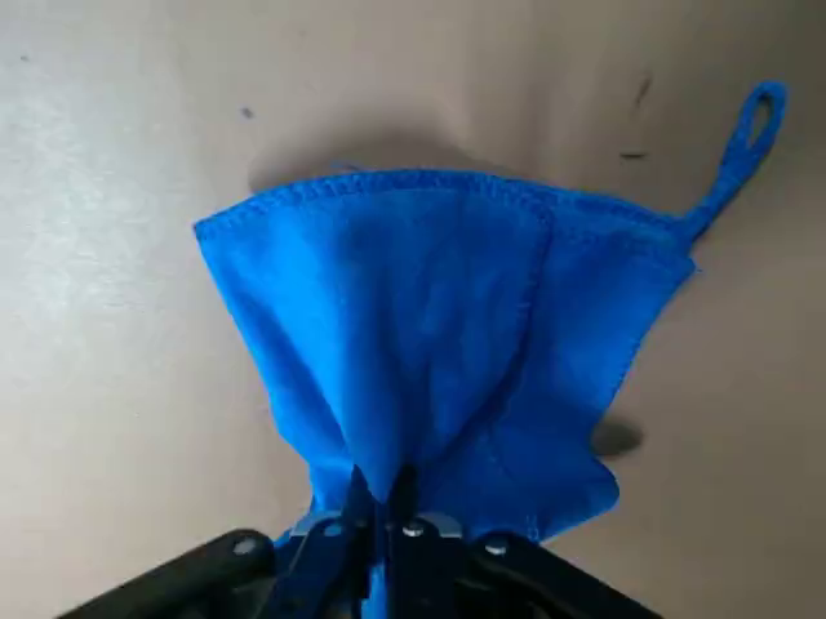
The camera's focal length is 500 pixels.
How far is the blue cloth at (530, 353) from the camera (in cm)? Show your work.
Actual span ≈ 11.4 cm
Edge pixels: (493, 176), (567, 526)
Span in pixels = √((567 - 493)² + (526 - 176)²) = 358 px
Distance from the camera = focal length × actual span / span in pixels = 500 × 11.4 / 358 = 15.9 cm
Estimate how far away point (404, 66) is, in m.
0.14
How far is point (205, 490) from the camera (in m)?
0.24
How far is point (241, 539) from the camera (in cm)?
10.6
